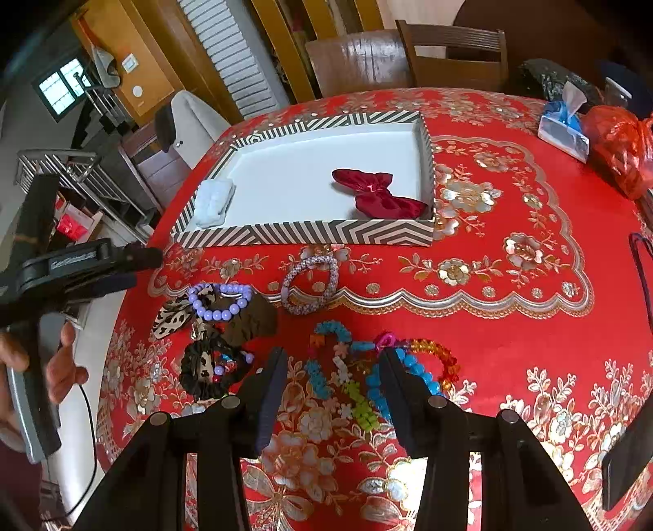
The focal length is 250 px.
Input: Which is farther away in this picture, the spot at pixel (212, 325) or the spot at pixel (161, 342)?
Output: The spot at pixel (161, 342).
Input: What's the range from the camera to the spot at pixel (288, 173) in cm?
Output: 32.5 cm.
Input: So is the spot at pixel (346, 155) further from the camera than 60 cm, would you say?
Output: No.
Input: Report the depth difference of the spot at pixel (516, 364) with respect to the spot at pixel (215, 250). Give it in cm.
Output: -14.7 cm.
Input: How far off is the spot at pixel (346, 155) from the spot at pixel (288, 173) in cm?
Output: 8.5 cm.
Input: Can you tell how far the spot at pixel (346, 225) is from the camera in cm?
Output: 21.2 cm.
